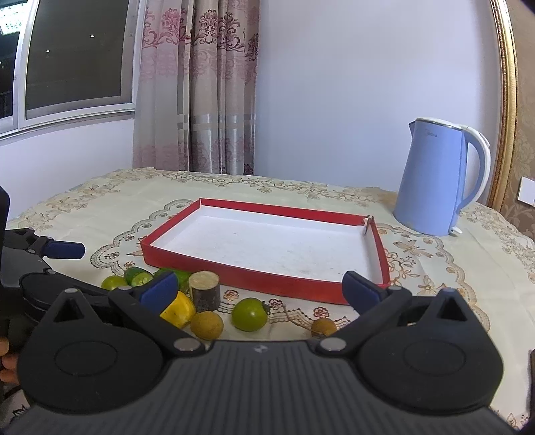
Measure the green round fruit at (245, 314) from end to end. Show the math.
Actual size ≈ 3.4 cm
Edge pixels: (231, 314), (267, 314)
Size in pixels = 267 − 231 = 36 px
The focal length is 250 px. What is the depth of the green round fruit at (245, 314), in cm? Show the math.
Distance = focal length × actual size ÷ size in pixels = 250 × 3.4 ÷ 36 = 23.6 cm
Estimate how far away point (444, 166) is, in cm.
38.1
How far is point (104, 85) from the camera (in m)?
0.855
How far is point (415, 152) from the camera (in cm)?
43.1
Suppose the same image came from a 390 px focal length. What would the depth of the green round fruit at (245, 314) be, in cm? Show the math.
Distance = focal length × actual size ÷ size in pixels = 390 × 3.4 ÷ 36 = 36.8 cm
